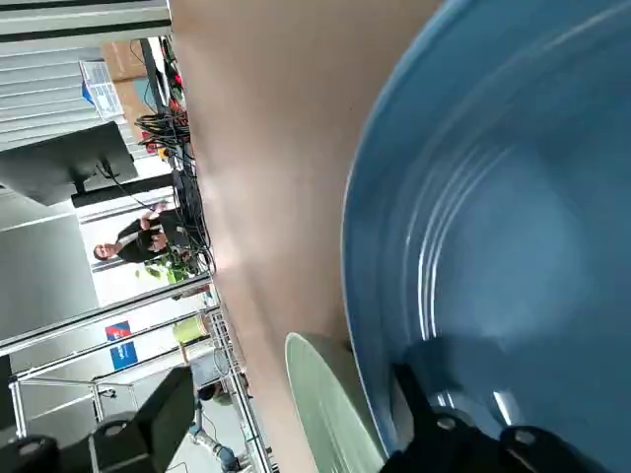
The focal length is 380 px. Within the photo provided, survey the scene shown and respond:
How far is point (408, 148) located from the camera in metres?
0.10

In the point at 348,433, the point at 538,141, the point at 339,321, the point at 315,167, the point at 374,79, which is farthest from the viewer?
the point at 348,433

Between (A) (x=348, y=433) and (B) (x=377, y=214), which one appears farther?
(A) (x=348, y=433)

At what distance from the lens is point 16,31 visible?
40.4cm

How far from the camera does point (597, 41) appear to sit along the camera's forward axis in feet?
0.21

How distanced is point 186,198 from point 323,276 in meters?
0.98

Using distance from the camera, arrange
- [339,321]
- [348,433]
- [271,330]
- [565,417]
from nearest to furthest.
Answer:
[565,417], [339,321], [348,433], [271,330]

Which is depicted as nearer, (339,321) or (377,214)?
(377,214)

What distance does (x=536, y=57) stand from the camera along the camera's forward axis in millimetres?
73

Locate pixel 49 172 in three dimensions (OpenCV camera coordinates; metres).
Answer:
(-0.692, -0.169, 0.980)

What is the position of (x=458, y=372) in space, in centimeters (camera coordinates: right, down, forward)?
(4.9, 4.7, 13.2)

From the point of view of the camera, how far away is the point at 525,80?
77 mm

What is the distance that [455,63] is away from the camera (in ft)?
0.26

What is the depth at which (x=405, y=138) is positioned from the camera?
0.312 feet

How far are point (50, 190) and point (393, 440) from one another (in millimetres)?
1198

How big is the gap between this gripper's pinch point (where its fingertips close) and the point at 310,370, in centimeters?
12.5

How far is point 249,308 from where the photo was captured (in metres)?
0.65

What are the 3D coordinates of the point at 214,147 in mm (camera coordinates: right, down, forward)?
(-132, -117, 491)

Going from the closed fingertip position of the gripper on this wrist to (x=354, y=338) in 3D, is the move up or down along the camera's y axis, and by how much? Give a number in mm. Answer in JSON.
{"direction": "up", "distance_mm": 20}

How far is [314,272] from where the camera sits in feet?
0.84

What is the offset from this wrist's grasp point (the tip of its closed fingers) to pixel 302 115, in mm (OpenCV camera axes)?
(1, -117, 40)

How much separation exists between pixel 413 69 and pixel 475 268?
0.204 feet

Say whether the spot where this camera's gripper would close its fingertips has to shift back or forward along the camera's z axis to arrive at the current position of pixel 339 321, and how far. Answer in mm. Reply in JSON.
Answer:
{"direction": "forward", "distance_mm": 80}

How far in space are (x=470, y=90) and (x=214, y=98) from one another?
1.187 feet

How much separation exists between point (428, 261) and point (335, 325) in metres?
0.13

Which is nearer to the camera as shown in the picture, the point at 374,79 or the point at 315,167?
the point at 374,79

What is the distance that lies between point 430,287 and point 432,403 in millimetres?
45
